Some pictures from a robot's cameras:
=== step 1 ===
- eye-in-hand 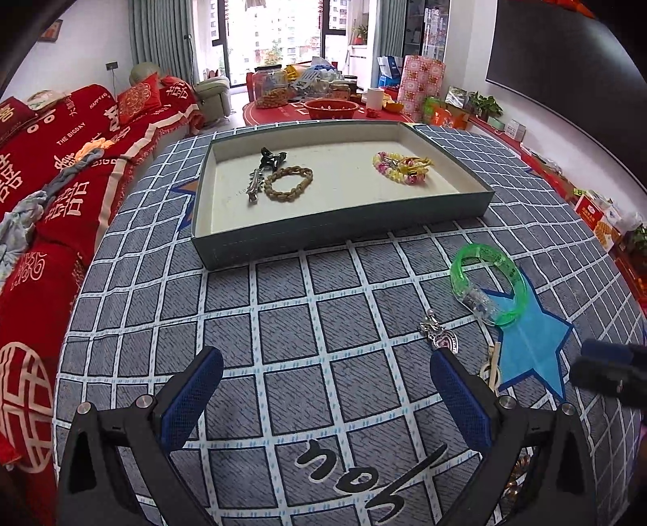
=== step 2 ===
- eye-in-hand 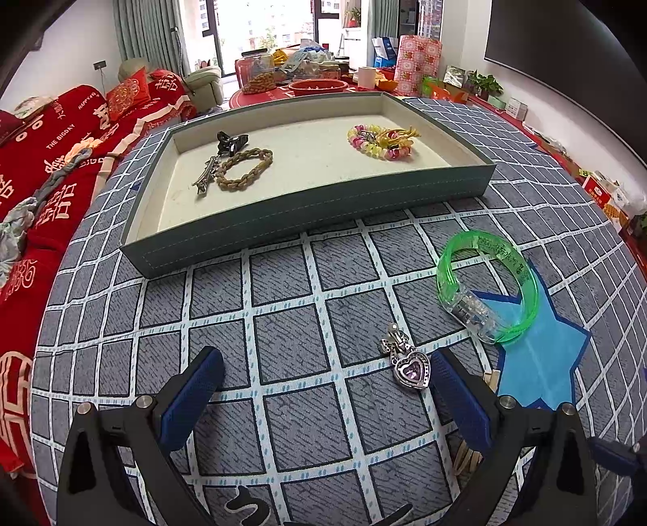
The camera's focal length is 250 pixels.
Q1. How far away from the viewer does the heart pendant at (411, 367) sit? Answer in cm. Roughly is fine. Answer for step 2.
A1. 11 cm.

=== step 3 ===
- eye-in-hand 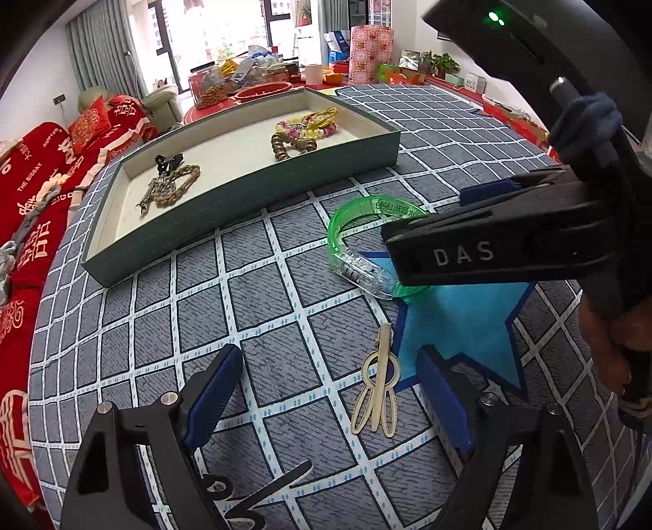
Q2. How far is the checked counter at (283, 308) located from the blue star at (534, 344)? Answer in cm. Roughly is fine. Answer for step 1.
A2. 20 cm.

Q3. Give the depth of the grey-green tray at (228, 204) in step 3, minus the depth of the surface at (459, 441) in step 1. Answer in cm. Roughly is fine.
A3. 6 cm.

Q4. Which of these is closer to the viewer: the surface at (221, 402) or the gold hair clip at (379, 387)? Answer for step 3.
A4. The surface at (221, 402).

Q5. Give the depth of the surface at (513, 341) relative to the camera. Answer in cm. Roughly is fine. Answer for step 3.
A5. 12 cm.

